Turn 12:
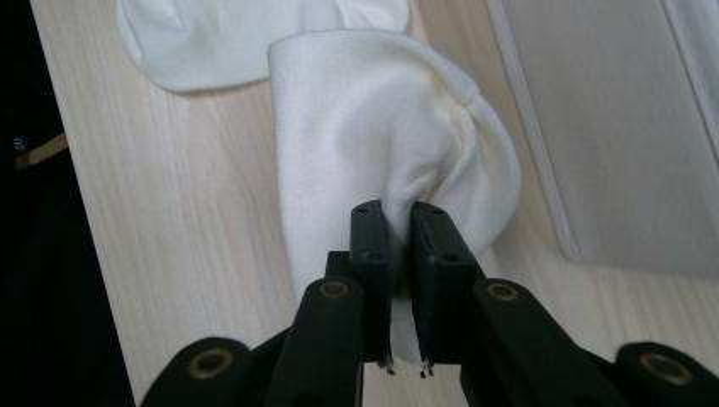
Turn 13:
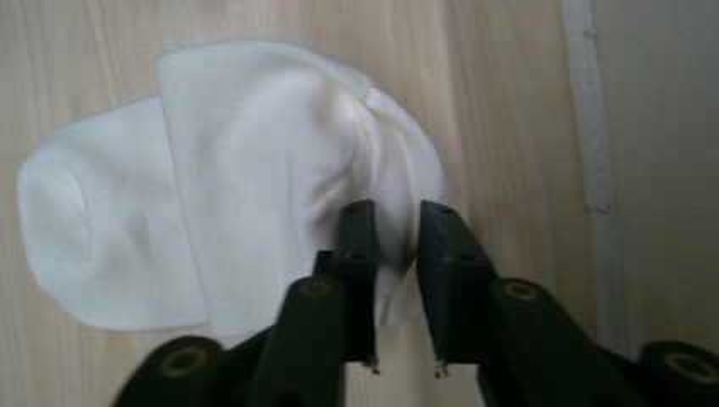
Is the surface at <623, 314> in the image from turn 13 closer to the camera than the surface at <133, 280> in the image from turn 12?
Yes.

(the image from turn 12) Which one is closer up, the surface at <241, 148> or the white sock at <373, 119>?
The white sock at <373, 119>.

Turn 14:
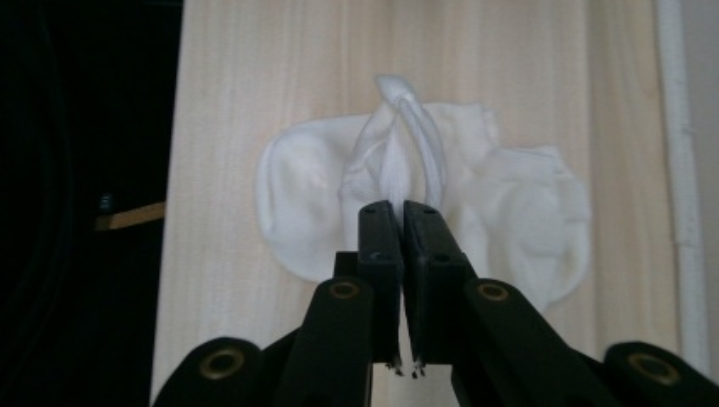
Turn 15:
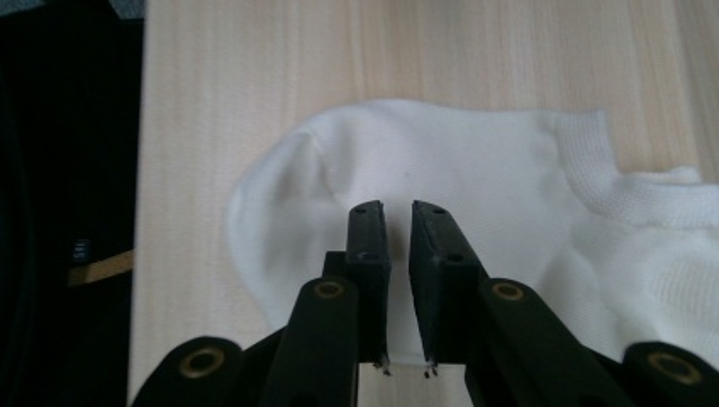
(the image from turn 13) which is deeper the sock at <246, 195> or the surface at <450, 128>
The surface at <450, 128>.

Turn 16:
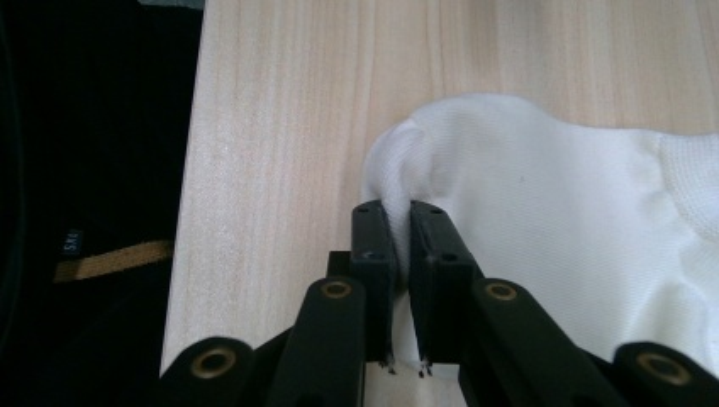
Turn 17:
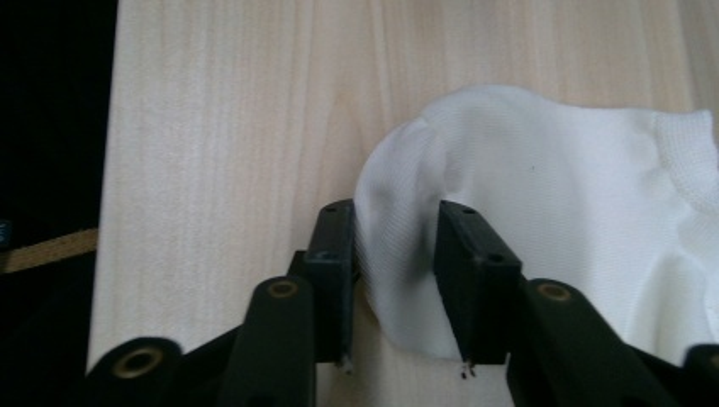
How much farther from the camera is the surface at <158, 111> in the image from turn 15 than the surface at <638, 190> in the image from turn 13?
1.5 in.

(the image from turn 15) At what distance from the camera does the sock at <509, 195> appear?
5.2 in.

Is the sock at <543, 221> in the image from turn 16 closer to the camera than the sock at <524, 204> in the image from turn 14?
Yes.

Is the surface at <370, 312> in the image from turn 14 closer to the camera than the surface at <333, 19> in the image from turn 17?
Yes.

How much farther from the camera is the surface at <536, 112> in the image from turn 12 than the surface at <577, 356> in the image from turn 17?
5.7 in.

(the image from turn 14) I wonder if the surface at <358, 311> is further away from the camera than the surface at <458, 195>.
No.

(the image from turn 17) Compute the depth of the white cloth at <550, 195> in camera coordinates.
4.9 in.

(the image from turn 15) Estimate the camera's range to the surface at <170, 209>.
5.3 in.

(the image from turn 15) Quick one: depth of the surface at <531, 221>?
5.1 in.

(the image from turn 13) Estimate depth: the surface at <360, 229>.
3.2 in.

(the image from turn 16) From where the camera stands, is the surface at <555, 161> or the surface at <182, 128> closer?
The surface at <555, 161>.

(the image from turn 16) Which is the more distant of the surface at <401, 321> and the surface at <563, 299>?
The surface at <563, 299>.

